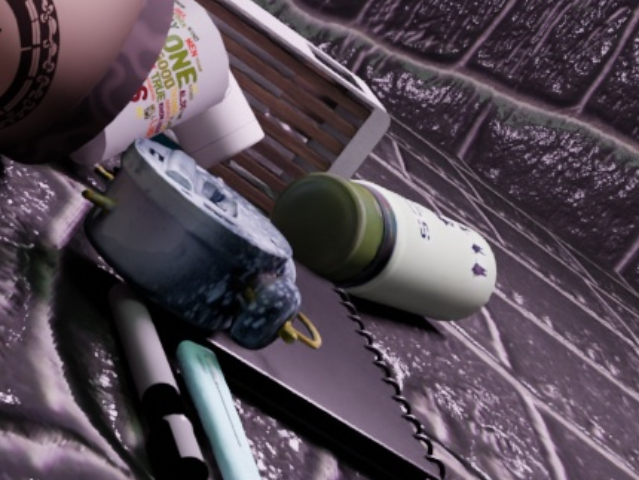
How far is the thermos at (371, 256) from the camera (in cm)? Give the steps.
Opposite edges: (277, 197), (491, 297)
Real size parallel to the image plane ≈ 16.5 cm
Size in the image = √((491 - 277)² + (297 - 197)²) = 236 px
Focal length ≈ 1360 px
Depth = focal length × real size / size in the image = 1360 × 16.5 / 236 = 95.1 cm
